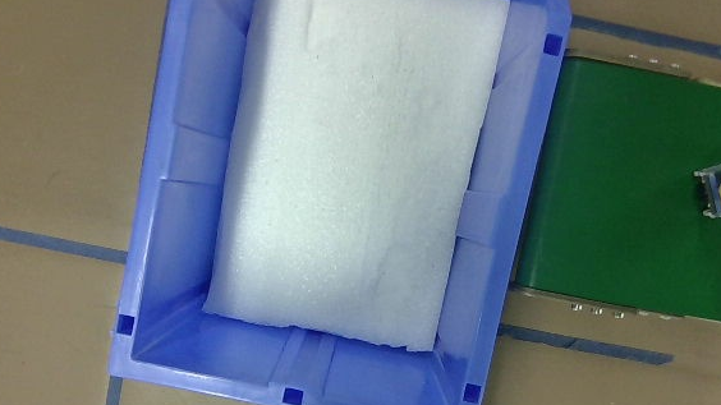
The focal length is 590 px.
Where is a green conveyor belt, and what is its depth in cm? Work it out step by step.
Pixel: (618, 230)
Endpoints: (645, 309), (690, 81)
Apparent size = sqrt((690 - 645)^2 + (309 - 81)^2) = 232 px
Physical size ≈ 14.8 cm
Distance = focal length * physical size / apparent size = 590 * 14.8 / 232 = 37.6 cm
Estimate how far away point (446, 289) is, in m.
0.422
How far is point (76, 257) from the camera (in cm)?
44.9
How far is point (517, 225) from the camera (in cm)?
31.6
